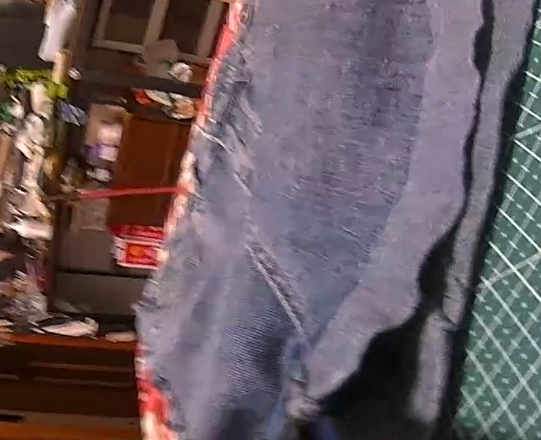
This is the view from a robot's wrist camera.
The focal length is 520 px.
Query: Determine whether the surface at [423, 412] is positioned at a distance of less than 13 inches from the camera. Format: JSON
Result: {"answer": true}
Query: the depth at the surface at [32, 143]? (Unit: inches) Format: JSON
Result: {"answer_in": 74.4}
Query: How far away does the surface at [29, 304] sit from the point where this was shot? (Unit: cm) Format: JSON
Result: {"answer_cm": 227.7}
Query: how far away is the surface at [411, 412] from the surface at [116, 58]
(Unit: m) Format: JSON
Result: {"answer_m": 2.039}
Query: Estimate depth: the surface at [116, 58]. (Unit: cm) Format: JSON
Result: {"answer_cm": 194.9}
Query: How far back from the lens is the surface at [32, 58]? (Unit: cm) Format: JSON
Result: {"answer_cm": 165.8}
